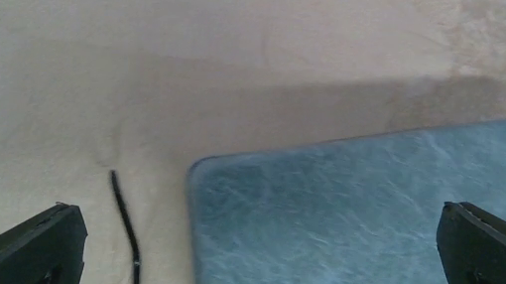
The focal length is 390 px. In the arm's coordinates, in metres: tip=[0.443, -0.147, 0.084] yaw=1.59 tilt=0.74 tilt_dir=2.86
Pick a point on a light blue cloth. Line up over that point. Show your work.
Light blue cloth: at (316, 235)
Going straight down, the gripper lands at: (235, 217)
Gap right in the picture: about 0.028 m
Gap up in the picture: about -0.008 m
Picture right, in the arm's axes = (cos(yaw), sin(yaw)) = (cos(1.59), sin(1.59)) = (-0.019, 1.000)
Picture up, in the arm's axes = (-sin(yaw), cos(yaw)) = (-1.000, -0.019)
Move = gap right * picture right + gap up * picture up = 0.028 * (-0.019, 1.000) + (-0.008) * (-1.000, -0.019) = (0.007, 0.028) m
Goal = tip + move = (0.443, -0.147) + (0.007, 0.028) = (0.450, -0.119) m
Distance to move = sqrt(0.007^2 + 0.028^2) = 0.029 m
Lined up to begin with (within 0.02 m)? 0.029 >= 0.02, so no
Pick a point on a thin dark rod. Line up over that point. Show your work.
Thin dark rod: at (112, 172)
Going straight down, the gripper lands at: (235, 217)
Gap right in the picture: about -0.044 m
Gap up in the picture: about 0.016 m
Picture right, in the arm's axes = (cos(yaw), sin(yaw)) = (cos(1.59), sin(1.59)) = (-0.019, 1.000)
Picture up, in the arm's axes = (-sin(yaw), cos(yaw)) = (-1.000, -0.019)
Move = gap right * picture right + gap up * picture up = -0.044 * (-0.019, 1.000) + 0.016 * (-1.000, -0.019) = (-0.015, -0.044) m
Goal = tip + move = (0.443, -0.147) + (-0.015, -0.044) = (0.428, -0.191) m
Distance to move = sqrt((-0.015)^2 + (-0.044)^2) = 0.046 m
Lined up to begin with (within 0.02 m)? 0.046 >= 0.02, so no
